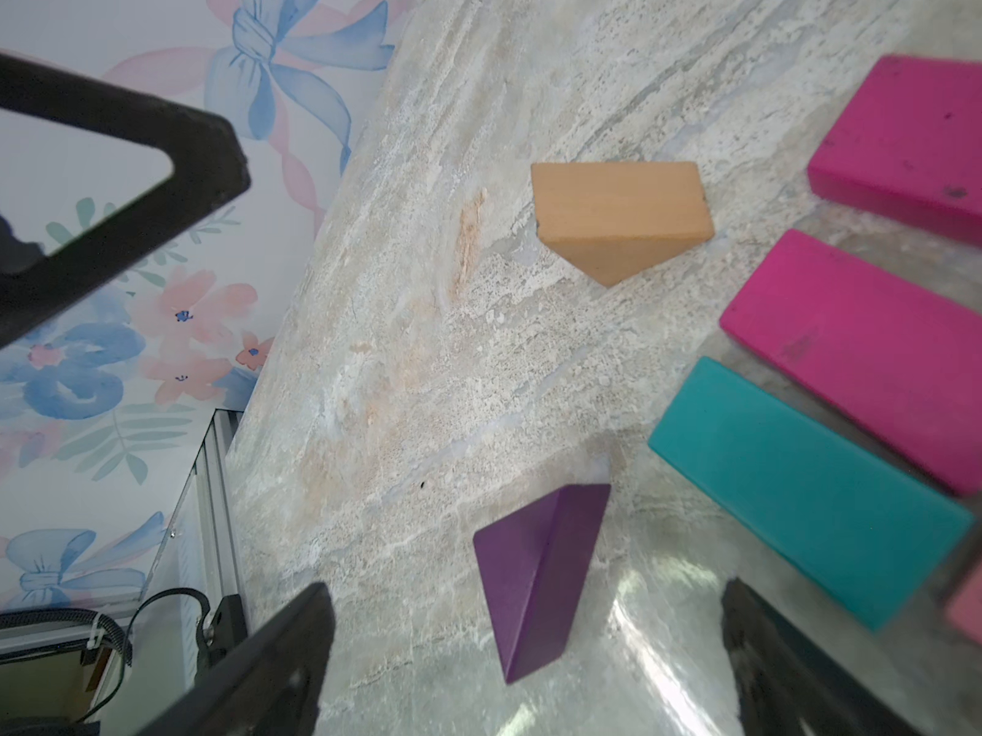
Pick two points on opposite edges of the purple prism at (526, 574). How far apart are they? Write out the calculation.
Physical size ~ 3.5 cm
Opposite edges: (478, 560), (581, 590)
Size in pixels = sqrt((581 - 478)**2 + (590 - 560)**2) = 107 px
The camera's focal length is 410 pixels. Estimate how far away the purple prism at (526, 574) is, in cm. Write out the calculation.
Distance from the camera = focal length * physical size / size in pixels = 410 * 3.5 / 107 = 13.4 cm
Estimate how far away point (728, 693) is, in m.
0.110
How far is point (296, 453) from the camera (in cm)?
30.6
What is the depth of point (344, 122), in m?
0.390
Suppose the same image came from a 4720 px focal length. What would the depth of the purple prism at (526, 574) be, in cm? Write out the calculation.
Distance from the camera = focal length * physical size / size in pixels = 4720 * 3.5 / 107 = 154.4 cm
